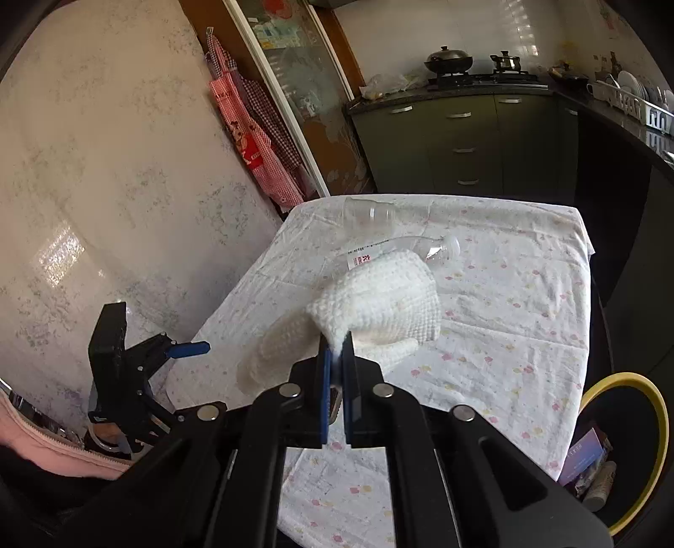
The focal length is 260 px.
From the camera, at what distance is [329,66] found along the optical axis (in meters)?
1.22

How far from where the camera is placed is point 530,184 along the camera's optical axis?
1.16 m

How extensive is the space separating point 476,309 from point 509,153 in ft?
4.56

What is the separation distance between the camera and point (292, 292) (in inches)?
17.09

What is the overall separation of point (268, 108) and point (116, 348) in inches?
45.14

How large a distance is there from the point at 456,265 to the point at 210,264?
982 millimetres

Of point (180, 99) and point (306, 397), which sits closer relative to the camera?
point (306, 397)

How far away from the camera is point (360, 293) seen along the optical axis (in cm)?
13.4

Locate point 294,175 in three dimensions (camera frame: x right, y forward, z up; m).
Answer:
(-0.195, 1.190, 0.488)

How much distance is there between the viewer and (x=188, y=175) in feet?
2.94

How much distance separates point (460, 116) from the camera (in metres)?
1.11

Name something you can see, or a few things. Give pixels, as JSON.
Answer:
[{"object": "yellow-rimmed bin", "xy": [623, 447]}]

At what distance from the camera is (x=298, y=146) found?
1.03 meters

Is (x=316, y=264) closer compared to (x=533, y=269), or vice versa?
(x=533, y=269)

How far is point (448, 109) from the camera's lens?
1.12 metres

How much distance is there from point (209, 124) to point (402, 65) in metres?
1.39

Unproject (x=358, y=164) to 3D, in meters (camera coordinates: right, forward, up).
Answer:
(0.151, 1.520, 0.700)
